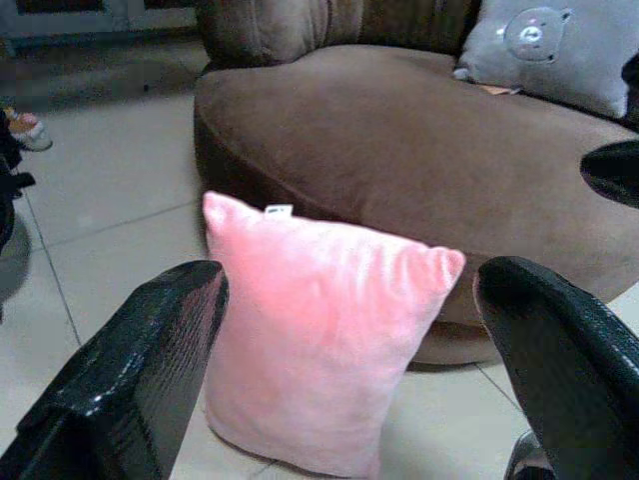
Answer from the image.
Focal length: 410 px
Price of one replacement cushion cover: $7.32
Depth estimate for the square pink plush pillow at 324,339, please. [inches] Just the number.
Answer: 16.3
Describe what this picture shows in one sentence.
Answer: A pink plush pillow is between two dark gripper fingers in front of a rounded brown sofa, which has a grey cushion on it, in a room with a pale tiled floor.
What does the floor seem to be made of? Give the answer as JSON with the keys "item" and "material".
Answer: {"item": "floor", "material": "tile"}
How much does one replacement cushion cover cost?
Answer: It costs $7.32.
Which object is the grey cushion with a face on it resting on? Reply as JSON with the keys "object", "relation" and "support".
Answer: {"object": "grey cushion", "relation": "on", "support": "brown sofa"}
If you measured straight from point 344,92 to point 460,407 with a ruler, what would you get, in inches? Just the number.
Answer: 21.8
